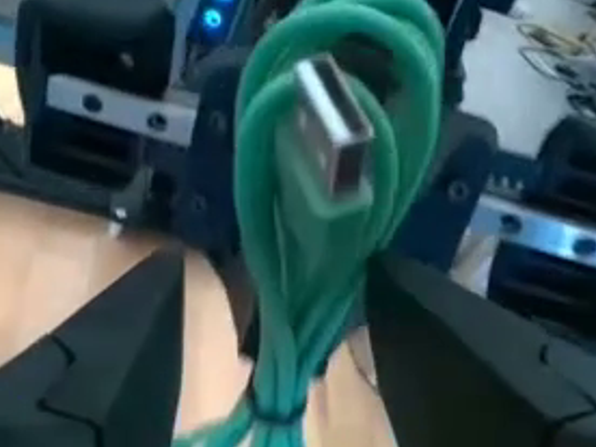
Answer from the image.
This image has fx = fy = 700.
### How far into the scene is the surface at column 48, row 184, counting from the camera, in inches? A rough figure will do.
~23 in

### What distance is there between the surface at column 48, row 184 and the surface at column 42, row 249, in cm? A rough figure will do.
~6 cm

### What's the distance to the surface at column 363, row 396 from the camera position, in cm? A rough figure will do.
~59 cm

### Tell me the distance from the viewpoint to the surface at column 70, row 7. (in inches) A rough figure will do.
~7 in

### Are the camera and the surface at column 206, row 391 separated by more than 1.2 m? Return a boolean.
False

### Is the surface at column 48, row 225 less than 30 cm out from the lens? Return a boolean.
False

